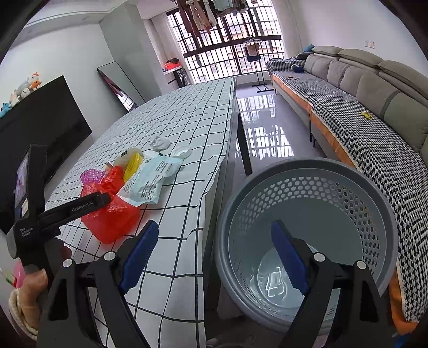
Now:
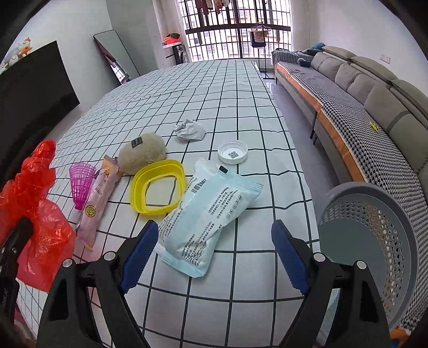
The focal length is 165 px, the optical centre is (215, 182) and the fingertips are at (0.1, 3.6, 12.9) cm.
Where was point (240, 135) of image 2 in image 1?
[192, 140]
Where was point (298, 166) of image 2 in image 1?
[223, 153]
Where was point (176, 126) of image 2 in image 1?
[151, 141]
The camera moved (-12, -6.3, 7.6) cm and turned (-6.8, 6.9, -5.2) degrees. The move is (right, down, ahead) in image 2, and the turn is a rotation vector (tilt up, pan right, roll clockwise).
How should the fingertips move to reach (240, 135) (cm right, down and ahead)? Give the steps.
In image 1: (192, 140)
Lens distortion: small
Corrected for the turn = (192, 140) rotated by (6.8, -6.9, 5.2) degrees = (175, 114)
Shift in x = 175 - 240 = -65 px
Pixels from centre = 175 - 215 = -40 px
Depth = (focal length × move right - pixels from centre × move ahead) / shift = (165 × (-12) - (-40) × 7.6) / (-65) = (-1980 - (-304)) / (-65) = -1676 / (-65) = 25.8 cm
Right of the camera ≈ 4.1 cm
Down from the camera ≈ -7.7 cm
Offset = (right, down, depth) - fingertips = (4.1, -7.7, 25.8) - (0.1, 3.6, 12.9) = (4.0, -11.3, 12.9) cm
Would closing now pinch that exact spot? no
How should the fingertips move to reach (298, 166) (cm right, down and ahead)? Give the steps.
In image 1: (223, 153)
Lens distortion: too large to triangulate
Estimated depth ≈ 19.2 cm
Right of the camera ≈ 10.7 cm
Down from the camera ≈ -2.1 cm
Offset = (right, down, depth) - fingertips = (10.7, -2.1, 19.2) - (0.1, 3.6, 12.9) = (10.6, -5.7, 6.3) cm
Would closing now pinch that exact spot? no
